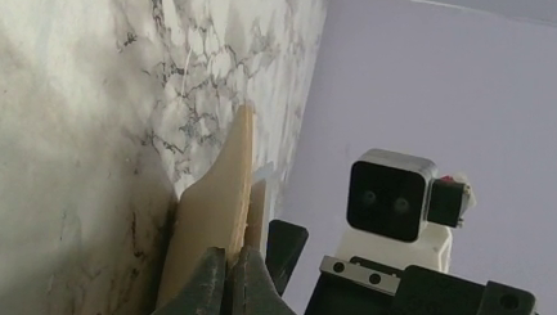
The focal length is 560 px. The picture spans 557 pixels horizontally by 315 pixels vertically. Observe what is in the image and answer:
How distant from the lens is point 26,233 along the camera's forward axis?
11.7cm

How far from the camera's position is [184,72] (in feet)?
0.682

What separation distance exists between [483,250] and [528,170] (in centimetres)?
13.4

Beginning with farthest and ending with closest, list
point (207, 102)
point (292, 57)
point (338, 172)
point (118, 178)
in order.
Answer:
point (338, 172), point (292, 57), point (207, 102), point (118, 178)

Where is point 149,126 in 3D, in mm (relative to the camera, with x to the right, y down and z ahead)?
(-42, -10, 181)

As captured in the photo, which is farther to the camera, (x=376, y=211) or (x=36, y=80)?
(x=376, y=211)

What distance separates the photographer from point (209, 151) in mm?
271

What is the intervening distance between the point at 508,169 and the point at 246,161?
0.733 metres

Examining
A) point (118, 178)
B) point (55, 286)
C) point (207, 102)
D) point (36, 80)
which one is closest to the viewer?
point (36, 80)

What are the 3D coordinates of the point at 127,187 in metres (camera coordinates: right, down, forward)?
(-0.047, 0.009, 0.171)

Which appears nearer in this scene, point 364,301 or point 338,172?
point 364,301

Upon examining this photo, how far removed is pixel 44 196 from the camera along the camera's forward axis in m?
0.122

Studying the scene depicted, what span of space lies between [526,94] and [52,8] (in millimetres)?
834

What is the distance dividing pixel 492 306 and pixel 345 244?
8.8 centimetres

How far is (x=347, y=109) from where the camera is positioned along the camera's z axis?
84.7 cm

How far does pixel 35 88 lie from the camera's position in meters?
0.110

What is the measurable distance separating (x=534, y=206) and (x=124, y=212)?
0.737 meters

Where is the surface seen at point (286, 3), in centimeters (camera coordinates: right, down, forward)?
(0.5, -11.7, 42.9)

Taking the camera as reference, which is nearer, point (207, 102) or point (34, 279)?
point (34, 279)

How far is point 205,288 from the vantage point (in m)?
0.107

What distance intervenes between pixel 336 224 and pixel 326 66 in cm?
24.7

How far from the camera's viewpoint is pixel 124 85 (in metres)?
0.154

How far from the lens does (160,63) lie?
17.9 centimetres
